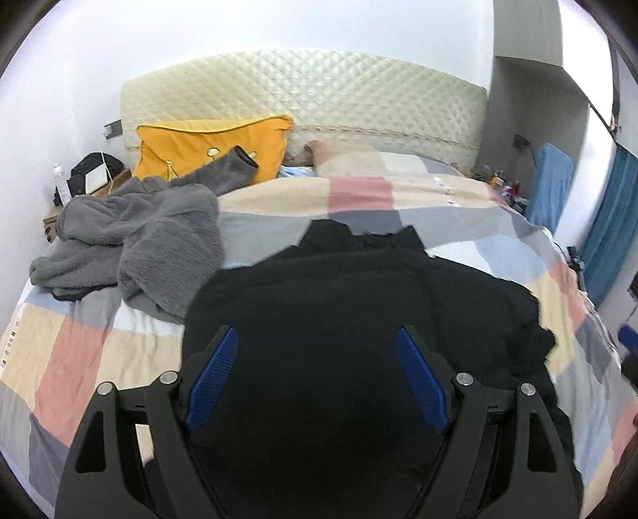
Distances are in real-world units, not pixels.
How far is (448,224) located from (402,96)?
640 millimetres

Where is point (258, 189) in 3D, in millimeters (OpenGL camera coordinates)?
(-142, 180, -572)

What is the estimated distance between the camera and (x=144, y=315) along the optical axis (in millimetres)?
334

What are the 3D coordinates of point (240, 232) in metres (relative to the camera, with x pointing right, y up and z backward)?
(-0.160, 0.063, -0.499)

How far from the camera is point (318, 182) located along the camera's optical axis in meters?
0.598

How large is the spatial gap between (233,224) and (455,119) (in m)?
1.063

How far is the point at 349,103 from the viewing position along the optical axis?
2.689 feet

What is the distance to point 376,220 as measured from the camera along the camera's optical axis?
1.848 ft

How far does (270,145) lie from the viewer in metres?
0.749

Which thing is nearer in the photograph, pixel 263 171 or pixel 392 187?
pixel 392 187

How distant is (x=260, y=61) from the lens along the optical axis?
68.2 centimetres

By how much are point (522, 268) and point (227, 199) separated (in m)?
0.760

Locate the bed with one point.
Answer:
(72,351)

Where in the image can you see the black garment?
(359, 304)

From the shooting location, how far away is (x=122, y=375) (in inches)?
9.74

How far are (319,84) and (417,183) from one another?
544mm

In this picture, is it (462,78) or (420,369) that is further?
(462,78)

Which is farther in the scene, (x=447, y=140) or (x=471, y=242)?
(x=447, y=140)

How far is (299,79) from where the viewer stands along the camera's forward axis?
0.750 m
